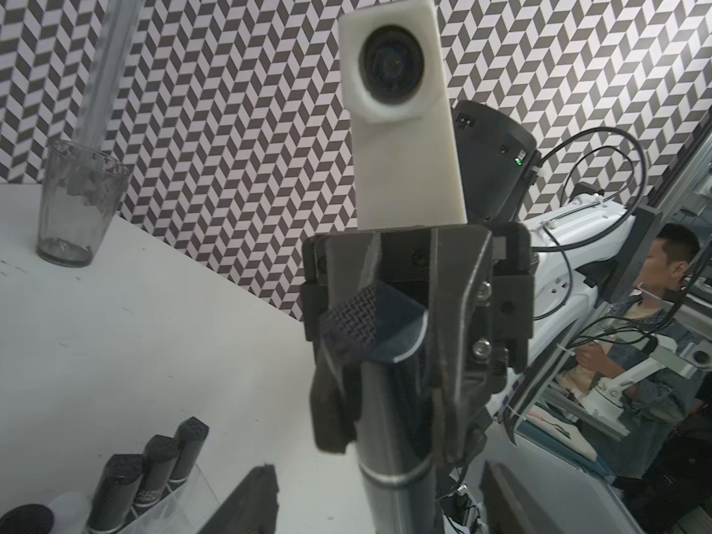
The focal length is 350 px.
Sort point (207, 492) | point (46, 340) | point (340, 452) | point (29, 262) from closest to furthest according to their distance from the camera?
point (340, 452) → point (207, 492) → point (46, 340) → point (29, 262)

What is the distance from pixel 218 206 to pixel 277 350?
32.5cm

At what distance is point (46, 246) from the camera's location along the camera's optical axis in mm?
481

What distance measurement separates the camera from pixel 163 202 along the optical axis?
72.8 cm

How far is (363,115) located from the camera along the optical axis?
0.435 feet

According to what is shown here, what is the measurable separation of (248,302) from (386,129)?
1.896ft

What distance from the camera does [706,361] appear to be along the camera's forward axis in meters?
0.596

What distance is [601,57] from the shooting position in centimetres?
58.7

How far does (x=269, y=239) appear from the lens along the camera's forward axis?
28.54 inches

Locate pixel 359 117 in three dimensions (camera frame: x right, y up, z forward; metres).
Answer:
(0.002, 0.054, 0.135)

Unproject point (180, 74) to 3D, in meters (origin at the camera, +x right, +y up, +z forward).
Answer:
(-0.330, 0.338, 0.673)

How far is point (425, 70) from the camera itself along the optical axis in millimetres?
124

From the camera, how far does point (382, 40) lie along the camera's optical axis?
12.1 cm

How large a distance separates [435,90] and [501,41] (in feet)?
1.979

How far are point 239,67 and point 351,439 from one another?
2.385 ft

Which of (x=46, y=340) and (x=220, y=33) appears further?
(x=220, y=33)

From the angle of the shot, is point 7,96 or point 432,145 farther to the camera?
point 7,96
